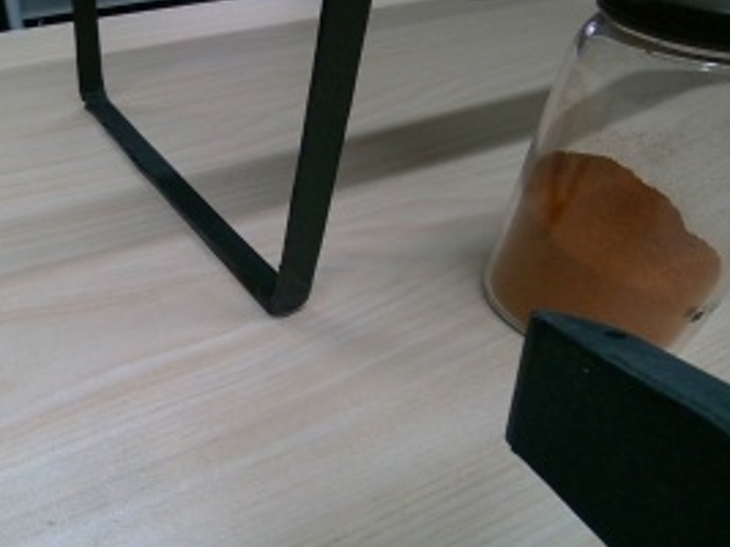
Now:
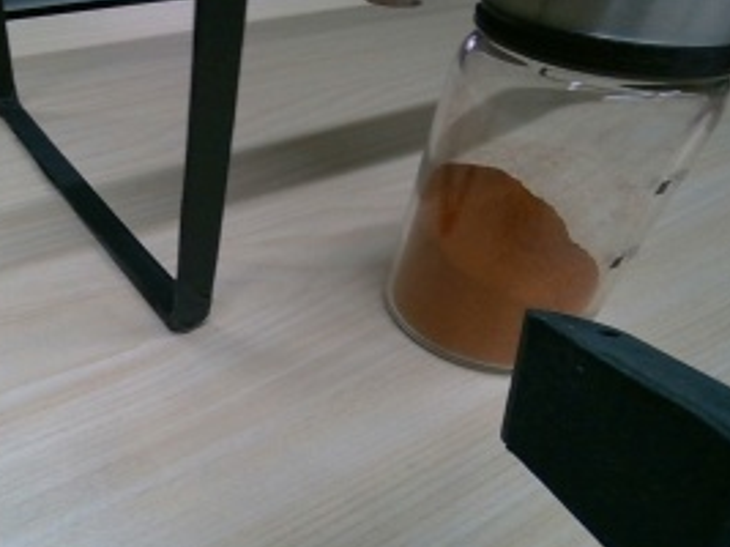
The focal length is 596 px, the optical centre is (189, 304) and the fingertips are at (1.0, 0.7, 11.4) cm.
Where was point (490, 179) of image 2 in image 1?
[600, 167]
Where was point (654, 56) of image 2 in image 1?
out of view
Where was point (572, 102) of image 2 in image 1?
[702, 85]
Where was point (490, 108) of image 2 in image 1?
[608, 93]
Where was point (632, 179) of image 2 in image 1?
out of view
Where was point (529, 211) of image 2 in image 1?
[641, 201]
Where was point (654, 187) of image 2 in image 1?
out of view
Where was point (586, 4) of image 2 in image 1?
out of view
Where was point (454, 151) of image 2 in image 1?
[564, 139]
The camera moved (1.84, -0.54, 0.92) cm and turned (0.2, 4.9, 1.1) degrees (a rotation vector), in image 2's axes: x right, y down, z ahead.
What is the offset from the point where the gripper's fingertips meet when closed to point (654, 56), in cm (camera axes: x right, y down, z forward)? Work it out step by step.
Match in image 1: out of view, so can't triangulate
Estimated depth: about 15.1 cm
Right of the camera: about 11.9 cm
Down from the camera: about -6.4 cm
From the fingertips = (right, down, depth) - fingertips = (11.9, -6.4, 15.1) - (1.0, 0.7, 11.4) = (10.9, -7.1, 3.7) cm
Between the fingers? no
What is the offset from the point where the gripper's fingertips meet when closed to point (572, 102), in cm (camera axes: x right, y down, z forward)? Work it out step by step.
Match in image 1: (702, 85)
Lens distortion: small
Corrected for the turn = (702, 85) rotated by (-0.2, -4.9, -1.1) degrees = (615, 93)
Parallax in x = 615 - 572 = 43 px
Pixels from centre = 615 - 189 = 426 px
Depth = (focal length * move right - pixels from centre * move ahead) / parallax = (596 * 1.84 - 426 * 0.92) / 43 = (1096.64 - 391.92) / 43 = 704.72 / 43 = 16.4 cm
Right of the camera = (x - centre x) * depth / focal length = (572 - 189) * 16.4 / 596 = 10.5 cm
Down from the camera = (y - centre y) * depth / focal length = (102 - 304) * 16.4 / 596 = -5.6 cm
From the fingertips = (right, down, depth) - fingertips = (10.5, -5.6, 16.4) - (1.0, 0.7, 11.4) = (9.5, -6.3, 5.0) cm
Between the fingers? no
